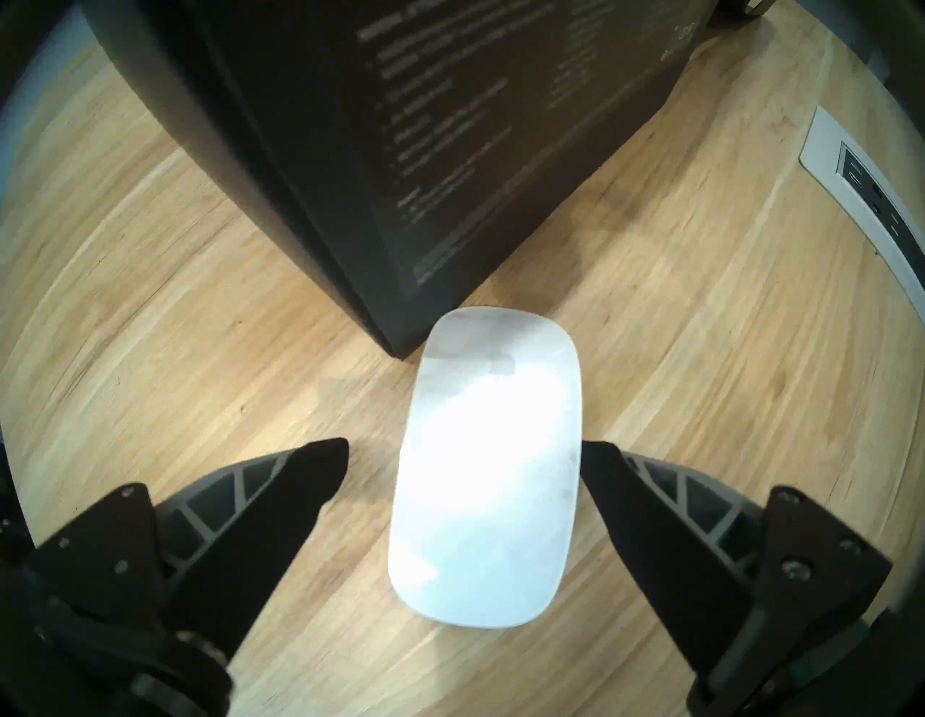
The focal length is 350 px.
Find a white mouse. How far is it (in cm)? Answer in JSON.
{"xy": [486, 486], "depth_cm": 10.7}
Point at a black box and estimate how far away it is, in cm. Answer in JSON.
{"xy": [399, 140], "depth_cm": 5.0}
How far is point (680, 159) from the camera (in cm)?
16.6
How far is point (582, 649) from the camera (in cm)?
10.8
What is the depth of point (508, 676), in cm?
10.6
